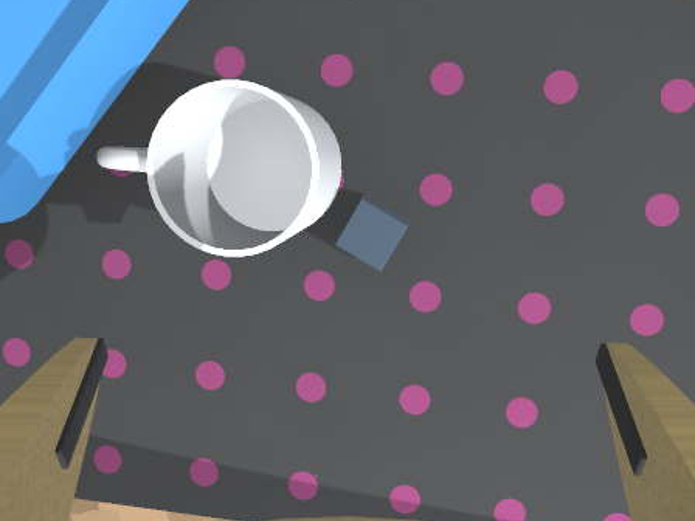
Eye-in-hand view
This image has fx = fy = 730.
From pixel [522, 389], how far is the bin at [8, 16]? 344 mm
What distance separates the mug at [236, 166] from the block at [373, 233]? 85 mm
Report the depth value at the block at [373, 233]. 362 mm
Would you say the bin at [8, 16] sits under 200 mm away from the camera? No
please estimate depth for the mug at [236, 166] 389 mm
